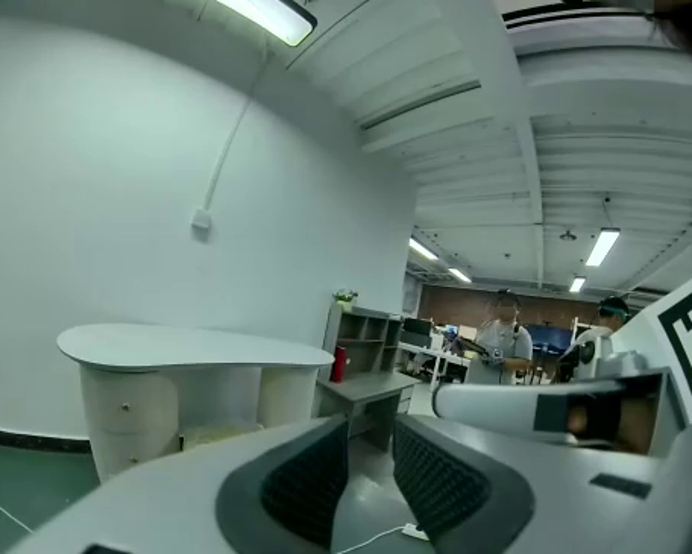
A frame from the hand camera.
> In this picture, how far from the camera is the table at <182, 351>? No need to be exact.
About 77 centimeters from the camera.
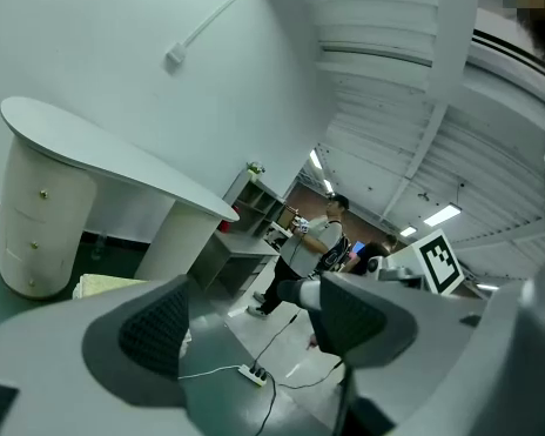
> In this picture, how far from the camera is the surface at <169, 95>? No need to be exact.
About 76 centimeters from the camera.
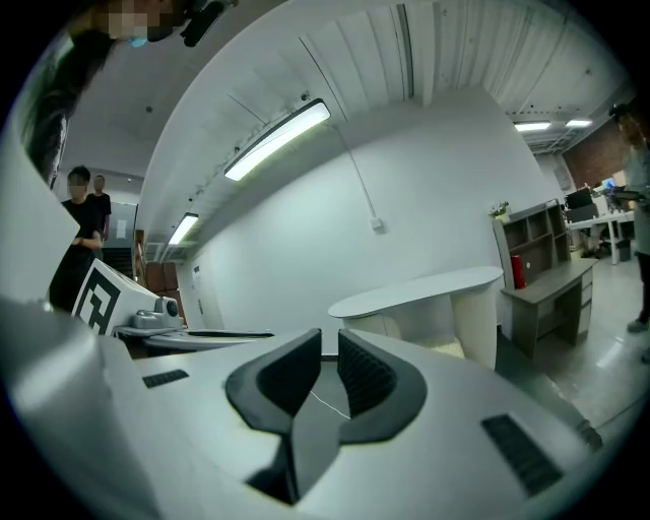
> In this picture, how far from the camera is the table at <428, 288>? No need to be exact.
About 90 centimeters from the camera.
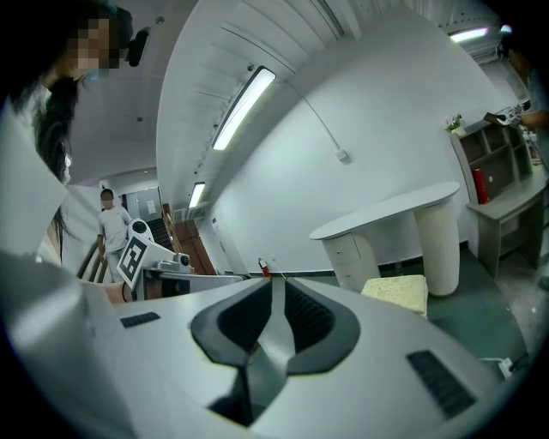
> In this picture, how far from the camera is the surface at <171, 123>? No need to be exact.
About 119 centimeters from the camera.
